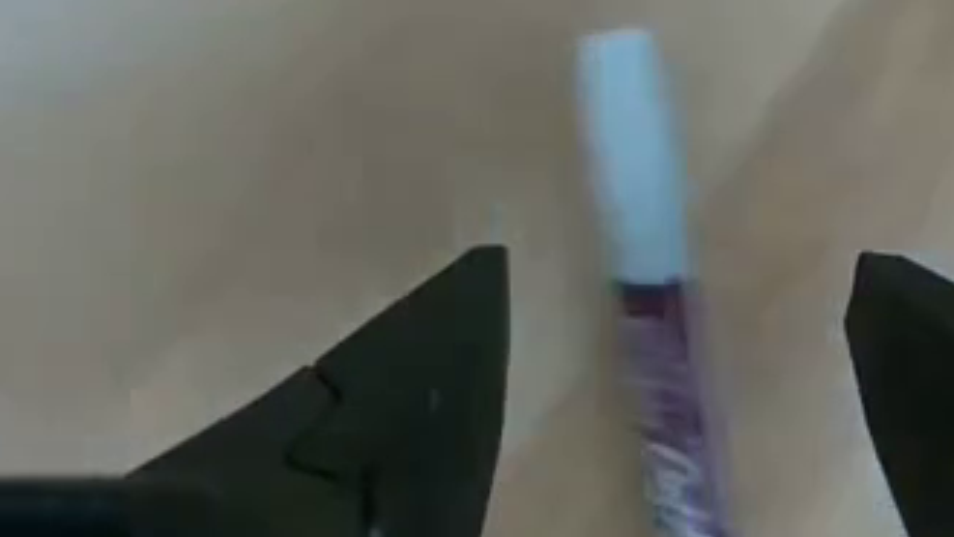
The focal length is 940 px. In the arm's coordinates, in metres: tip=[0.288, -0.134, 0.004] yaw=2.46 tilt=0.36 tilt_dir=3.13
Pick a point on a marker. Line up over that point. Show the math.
Marker: at (630, 132)
Going straight down, the gripper lands at: (648, 263)
Error right in the picture ≈ -0.002 m
Error up in the picture ≈ 0.017 m
Picture right, in the arm's axes = (cos(yaw), sin(yaw)) = (cos(2.46), sin(2.46)) = (-0.777, 0.630)
Picture up, in the arm's axes = (-sin(yaw), cos(yaw)) = (-0.630, -0.777)
Move = error right × picture right + error up × picture up = -0.002 × (-0.777, 0.630) + 0.017 × (-0.630, -0.777) = (-0.009, -0.014) m
Target = tip + move = (0.288, -0.134) + (-0.009, -0.014) = (0.279, -0.148) m
Length of the move = √((-0.009)² + (-0.014)²) = 0.017 m
Already lined up (within 0.02 m)? 0.017 < 0.02, so yes
